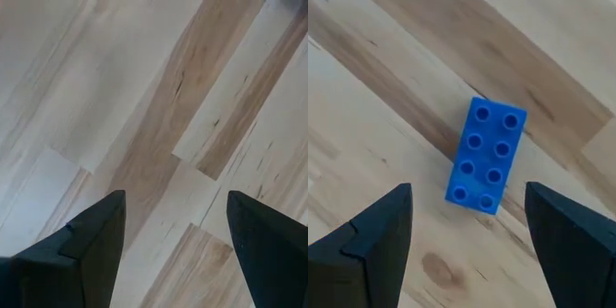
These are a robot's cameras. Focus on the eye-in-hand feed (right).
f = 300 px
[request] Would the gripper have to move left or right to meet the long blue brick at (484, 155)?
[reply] Right.
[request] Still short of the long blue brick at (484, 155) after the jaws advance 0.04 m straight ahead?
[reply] Yes.
